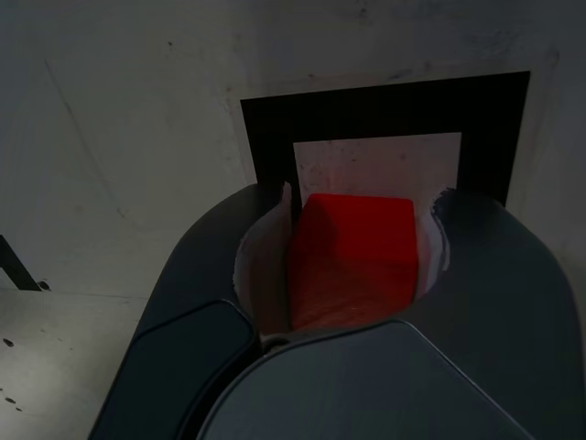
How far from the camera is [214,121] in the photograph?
0.142 metres

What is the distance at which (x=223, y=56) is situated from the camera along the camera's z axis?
127 mm

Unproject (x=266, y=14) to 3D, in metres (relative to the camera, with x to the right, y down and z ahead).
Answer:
(-0.008, -0.068, 0.117)

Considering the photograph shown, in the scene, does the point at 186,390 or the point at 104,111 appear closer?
the point at 186,390

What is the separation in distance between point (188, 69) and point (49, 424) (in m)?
0.419

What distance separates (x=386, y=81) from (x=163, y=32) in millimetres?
81

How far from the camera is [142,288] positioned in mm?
210

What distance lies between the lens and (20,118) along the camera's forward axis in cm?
16.2

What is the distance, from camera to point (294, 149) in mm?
141

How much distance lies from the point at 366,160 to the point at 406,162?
0.015m

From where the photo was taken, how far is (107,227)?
0.188 metres

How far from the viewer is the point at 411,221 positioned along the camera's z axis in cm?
12.9

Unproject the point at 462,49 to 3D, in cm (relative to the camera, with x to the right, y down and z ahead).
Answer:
(5.4, -5.3, 11.0)

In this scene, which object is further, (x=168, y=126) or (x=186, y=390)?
(x=168, y=126)

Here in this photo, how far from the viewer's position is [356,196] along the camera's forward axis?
5.67 inches

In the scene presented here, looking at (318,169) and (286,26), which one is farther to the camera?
(318,169)

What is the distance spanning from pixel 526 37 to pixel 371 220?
0.073 m

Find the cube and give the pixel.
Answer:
[352, 258]
